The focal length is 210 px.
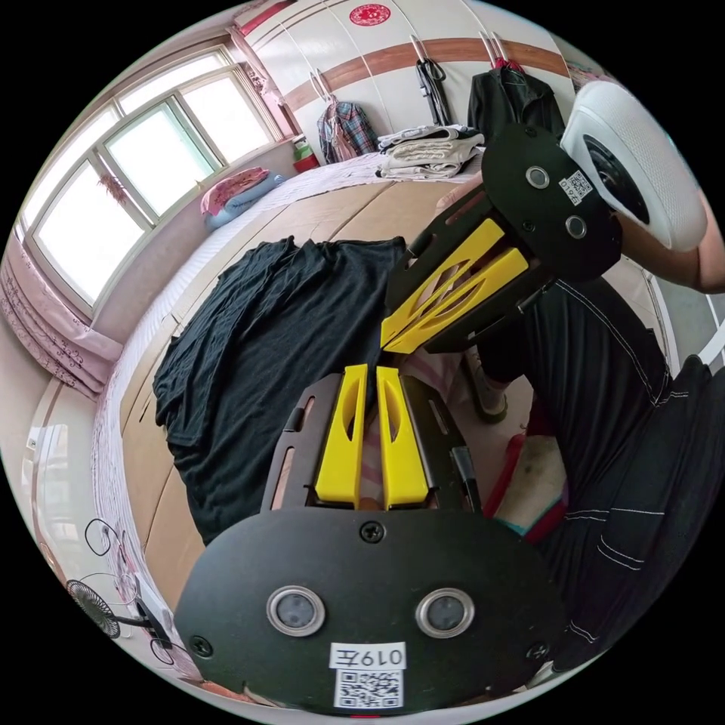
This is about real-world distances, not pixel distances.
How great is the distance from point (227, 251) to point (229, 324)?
88.0cm

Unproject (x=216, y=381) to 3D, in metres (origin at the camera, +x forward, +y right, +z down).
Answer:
(0.399, -0.325, 0.029)

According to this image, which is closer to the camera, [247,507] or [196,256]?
[247,507]

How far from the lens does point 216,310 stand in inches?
23.68

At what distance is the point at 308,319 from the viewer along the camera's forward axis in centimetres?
40.7

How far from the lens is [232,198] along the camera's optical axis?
1.549m

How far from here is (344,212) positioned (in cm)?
62.7

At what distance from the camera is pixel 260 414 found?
1.117ft

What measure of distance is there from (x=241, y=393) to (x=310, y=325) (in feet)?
0.632

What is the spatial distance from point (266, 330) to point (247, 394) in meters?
0.150

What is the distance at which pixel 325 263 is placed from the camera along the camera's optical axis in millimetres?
442

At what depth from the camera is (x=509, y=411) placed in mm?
950

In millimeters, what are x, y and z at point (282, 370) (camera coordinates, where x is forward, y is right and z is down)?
(371, -151, 5)

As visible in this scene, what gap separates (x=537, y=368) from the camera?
1.228 ft

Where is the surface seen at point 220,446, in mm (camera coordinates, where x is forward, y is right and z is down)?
(326, -269, 146)

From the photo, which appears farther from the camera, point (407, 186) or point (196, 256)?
point (196, 256)

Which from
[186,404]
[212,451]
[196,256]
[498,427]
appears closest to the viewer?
[212,451]

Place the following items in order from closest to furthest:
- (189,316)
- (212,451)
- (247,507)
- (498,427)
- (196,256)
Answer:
(247,507) < (212,451) < (189,316) < (498,427) < (196,256)

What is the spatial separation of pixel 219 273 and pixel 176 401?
704 millimetres

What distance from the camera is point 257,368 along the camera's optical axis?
0.397 metres

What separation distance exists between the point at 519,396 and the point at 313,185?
1.935 meters

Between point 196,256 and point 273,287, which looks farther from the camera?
point 196,256

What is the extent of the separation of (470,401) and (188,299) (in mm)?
1629
